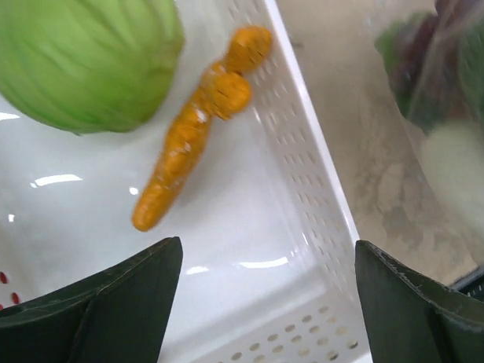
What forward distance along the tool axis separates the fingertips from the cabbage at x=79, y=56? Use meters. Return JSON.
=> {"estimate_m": 0.057}
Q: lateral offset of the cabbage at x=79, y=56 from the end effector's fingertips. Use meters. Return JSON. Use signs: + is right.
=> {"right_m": -0.080}
